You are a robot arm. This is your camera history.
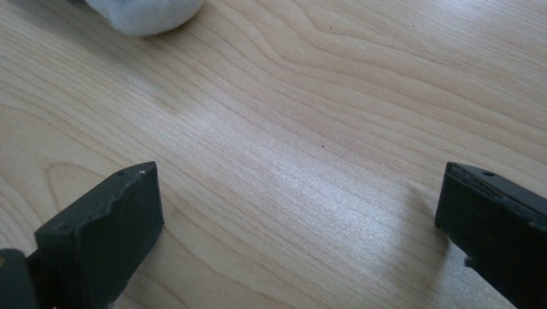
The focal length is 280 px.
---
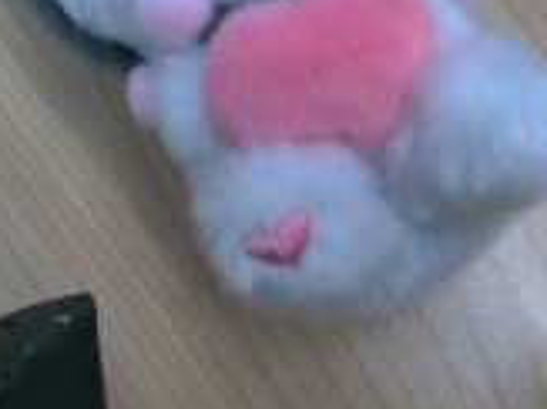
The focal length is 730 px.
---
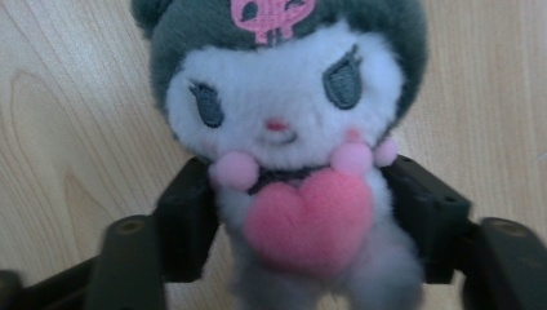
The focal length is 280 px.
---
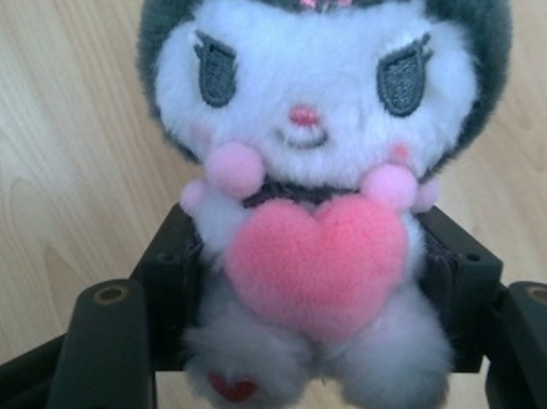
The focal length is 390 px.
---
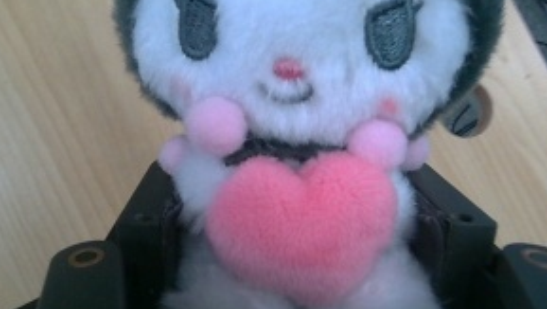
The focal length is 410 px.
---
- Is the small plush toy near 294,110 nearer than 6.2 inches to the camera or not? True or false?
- true
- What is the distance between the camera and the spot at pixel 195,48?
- 2.9 inches
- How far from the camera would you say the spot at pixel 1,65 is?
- 11.4 inches
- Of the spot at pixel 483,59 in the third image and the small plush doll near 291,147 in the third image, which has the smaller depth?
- the small plush doll near 291,147 in the third image
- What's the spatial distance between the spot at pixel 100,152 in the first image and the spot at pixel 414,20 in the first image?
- 6.1 inches
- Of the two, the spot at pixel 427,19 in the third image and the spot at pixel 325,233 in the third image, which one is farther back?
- the spot at pixel 427,19 in the third image
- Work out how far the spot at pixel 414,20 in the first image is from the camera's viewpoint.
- 5.4 inches
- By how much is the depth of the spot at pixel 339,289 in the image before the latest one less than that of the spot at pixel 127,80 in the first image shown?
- 2.2 inches
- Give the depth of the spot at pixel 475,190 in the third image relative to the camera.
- 4.5 inches
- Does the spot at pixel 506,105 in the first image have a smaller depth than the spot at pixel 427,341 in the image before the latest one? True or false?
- false
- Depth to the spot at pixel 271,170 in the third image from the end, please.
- 2.7 inches
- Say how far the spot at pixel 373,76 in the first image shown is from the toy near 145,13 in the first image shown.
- 3.8 inches
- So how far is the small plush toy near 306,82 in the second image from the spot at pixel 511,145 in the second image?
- 1.0 inches
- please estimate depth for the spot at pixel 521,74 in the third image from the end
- 4.3 inches
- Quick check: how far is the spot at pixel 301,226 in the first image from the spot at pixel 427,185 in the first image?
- 2.0 inches
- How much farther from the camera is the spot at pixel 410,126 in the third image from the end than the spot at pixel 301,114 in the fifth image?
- 1.4 inches
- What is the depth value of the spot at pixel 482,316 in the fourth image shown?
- 3.0 inches
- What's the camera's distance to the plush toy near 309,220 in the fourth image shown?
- 2.8 inches
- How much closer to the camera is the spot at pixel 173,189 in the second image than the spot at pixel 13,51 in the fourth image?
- 3.0 inches
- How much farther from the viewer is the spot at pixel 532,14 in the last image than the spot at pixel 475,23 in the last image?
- 40.0 inches
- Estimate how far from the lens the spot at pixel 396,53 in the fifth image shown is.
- 2.9 inches
